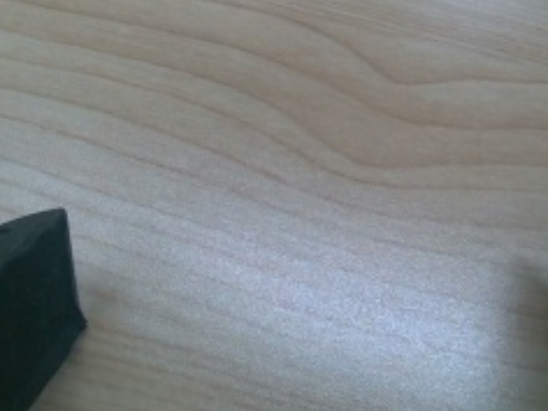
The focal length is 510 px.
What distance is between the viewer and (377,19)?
129 mm

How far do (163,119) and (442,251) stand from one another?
68 millimetres

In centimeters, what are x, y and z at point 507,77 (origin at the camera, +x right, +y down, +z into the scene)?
(5.6, -3.1, 12.1)

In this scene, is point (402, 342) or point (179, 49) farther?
point (179, 49)

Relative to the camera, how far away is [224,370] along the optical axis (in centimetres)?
9.2

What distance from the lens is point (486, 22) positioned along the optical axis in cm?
12.9

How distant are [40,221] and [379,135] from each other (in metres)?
0.07

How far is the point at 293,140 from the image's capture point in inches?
4.47

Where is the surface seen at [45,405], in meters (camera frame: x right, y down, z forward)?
(-0.041, 0.035, 0.090)

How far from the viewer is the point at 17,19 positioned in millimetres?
130

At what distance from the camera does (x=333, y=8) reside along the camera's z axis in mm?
131

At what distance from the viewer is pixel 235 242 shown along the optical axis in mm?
103

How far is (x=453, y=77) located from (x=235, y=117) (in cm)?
5.3

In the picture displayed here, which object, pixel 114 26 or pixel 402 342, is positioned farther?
pixel 114 26

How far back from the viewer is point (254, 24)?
12.9 centimetres

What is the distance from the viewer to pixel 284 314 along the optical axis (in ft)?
0.32

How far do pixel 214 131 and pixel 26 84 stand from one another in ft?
0.16

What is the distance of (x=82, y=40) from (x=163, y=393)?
0.09m

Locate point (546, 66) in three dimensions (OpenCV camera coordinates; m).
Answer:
(0.067, -0.034, 0.122)
